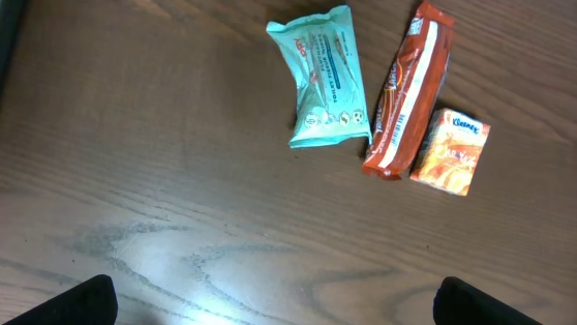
Input: Hey, how wide's the small orange tissue box at pixel [453, 150]?
Output: I'd put it at 5.6 cm.
Input: Report the point-to-point distance between the teal packet at pixel [322, 78] and the brown-orange bar at pixel [407, 93].
Output: Around 8.7 cm.
